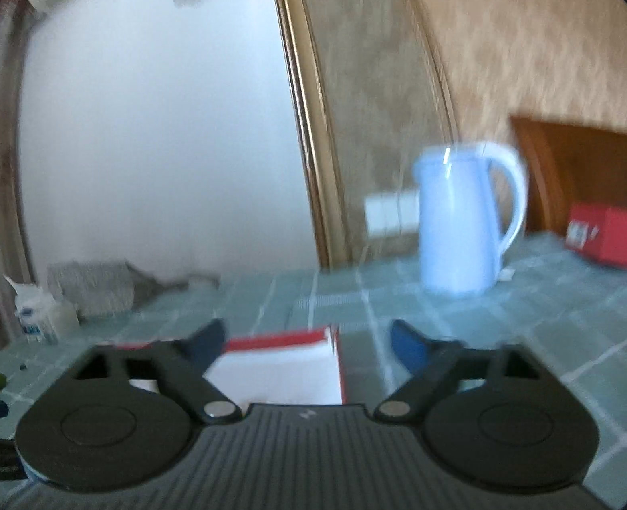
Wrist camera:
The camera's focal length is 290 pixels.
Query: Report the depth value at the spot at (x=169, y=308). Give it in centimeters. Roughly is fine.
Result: The spot at (x=169, y=308) sits about 58 cm away.
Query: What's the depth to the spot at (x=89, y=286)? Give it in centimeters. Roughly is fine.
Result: It's about 55 cm away.
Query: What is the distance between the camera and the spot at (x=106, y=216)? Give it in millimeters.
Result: About 823 mm.
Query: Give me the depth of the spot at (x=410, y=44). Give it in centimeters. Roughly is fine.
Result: I'd estimate 63 cm.
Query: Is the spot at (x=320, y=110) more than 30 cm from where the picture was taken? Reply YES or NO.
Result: YES
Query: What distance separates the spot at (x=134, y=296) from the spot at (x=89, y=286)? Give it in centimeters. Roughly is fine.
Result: Looks like 13 cm.
